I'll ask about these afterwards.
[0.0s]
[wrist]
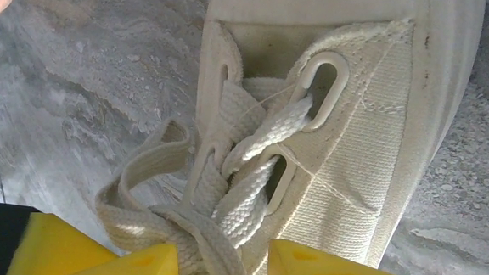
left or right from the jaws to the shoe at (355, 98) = right
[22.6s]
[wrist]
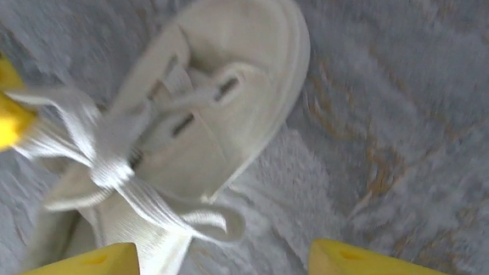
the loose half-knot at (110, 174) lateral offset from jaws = left 5.1 cm
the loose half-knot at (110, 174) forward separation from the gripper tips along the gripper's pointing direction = 5.9 cm
